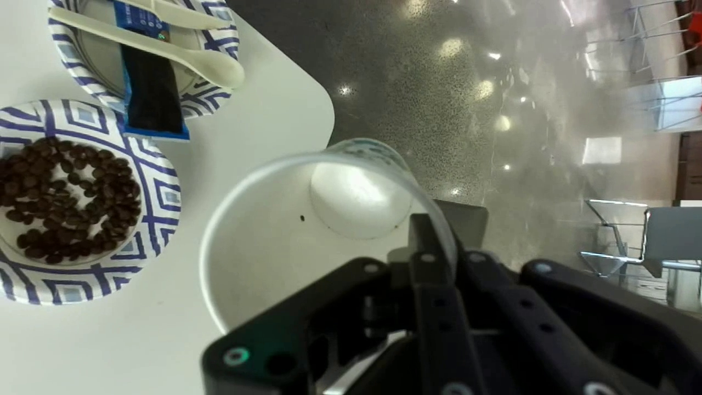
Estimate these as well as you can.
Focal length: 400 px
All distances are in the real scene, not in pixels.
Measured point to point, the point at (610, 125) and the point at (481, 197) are 225 centimeters apart.
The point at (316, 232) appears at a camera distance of 22 centimeters.
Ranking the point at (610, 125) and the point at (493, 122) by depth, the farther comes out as the point at (610, 125).
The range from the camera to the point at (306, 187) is 21 centimeters.
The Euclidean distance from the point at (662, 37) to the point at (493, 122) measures 367 centimeters.
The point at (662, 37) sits 443 centimeters from the camera.
